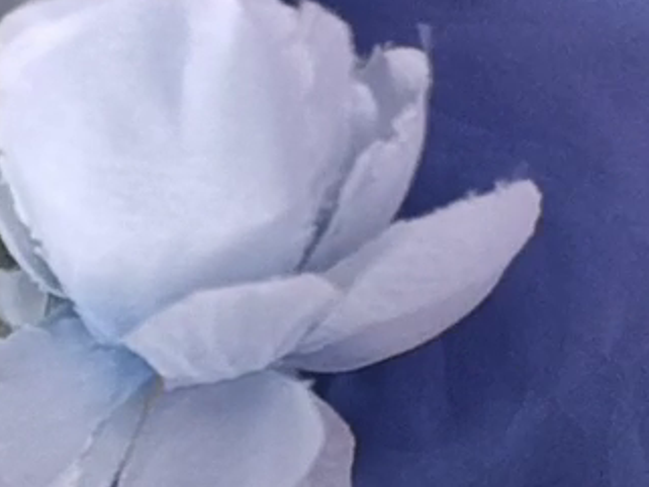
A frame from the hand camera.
| the spot at pixel <559, 336> camera depth | 0.093 meters |
| the pale blue bloom at <176, 156> depth | 0.065 meters |
| the spot at pixel <577, 395> vs the spot at pixel <259, 285> closest | the spot at pixel <259, 285> |
